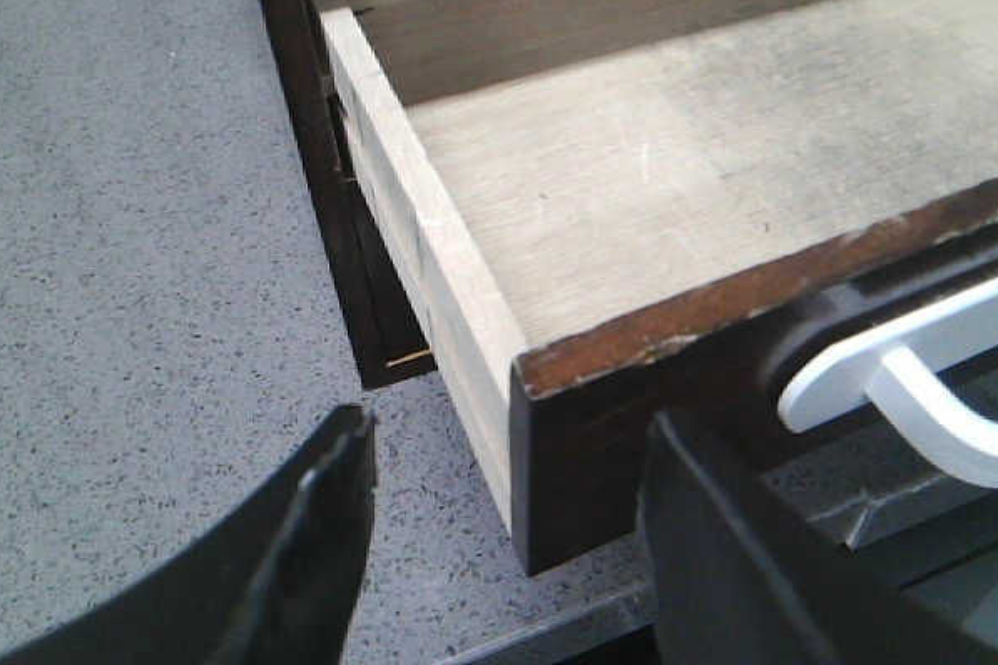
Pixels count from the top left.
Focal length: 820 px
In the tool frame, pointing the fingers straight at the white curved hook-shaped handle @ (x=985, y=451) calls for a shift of 8.9 cm right and 2.1 cm down.
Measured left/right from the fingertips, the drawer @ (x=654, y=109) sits 5.4 cm right.
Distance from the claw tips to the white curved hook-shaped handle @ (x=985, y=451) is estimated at 9.7 cm.
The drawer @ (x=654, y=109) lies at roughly 29.5 cm from the camera.
